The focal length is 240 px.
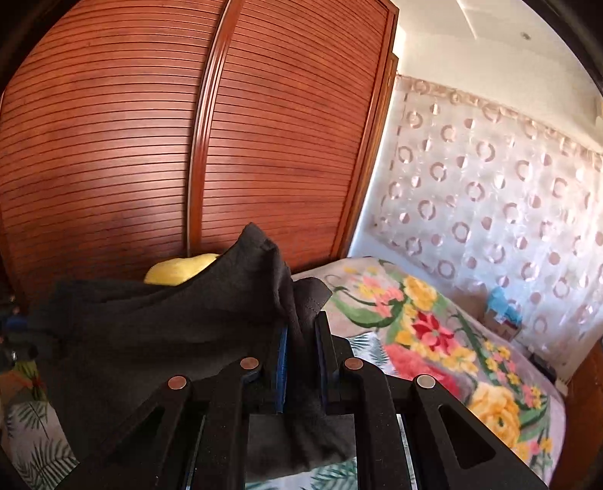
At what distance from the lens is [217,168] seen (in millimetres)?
672

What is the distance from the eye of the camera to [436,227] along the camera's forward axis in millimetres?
1621

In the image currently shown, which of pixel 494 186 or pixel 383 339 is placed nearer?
pixel 383 339

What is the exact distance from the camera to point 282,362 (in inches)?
3.23

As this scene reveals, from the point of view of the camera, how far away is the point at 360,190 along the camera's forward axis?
3.846 ft

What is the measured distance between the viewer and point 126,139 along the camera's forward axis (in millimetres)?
462

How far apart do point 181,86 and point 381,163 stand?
5.769 feet

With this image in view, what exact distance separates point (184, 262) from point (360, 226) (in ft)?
6.06

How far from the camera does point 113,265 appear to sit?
57.3 cm

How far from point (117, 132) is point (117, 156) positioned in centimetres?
6.9

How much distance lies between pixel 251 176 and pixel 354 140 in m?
0.52

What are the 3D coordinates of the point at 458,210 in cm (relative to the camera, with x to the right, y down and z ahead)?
(114.7, -27.3, 146.2)

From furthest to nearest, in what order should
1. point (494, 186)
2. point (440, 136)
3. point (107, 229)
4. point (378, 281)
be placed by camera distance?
point (440, 136) → point (494, 186) → point (378, 281) → point (107, 229)

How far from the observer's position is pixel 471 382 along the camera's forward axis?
58.0 cm

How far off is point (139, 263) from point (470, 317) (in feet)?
4.65

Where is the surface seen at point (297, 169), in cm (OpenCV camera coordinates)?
(-1.5, -28.5, 87.6)

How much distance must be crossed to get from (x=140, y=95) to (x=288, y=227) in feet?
2.45

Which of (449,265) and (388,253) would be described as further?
(388,253)

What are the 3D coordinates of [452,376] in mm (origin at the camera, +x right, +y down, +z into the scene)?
(528, 448, 611)

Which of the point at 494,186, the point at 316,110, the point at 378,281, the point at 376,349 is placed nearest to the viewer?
the point at 376,349

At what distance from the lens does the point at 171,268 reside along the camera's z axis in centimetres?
49.7

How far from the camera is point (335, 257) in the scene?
1.33 meters

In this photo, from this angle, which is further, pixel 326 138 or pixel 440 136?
pixel 440 136
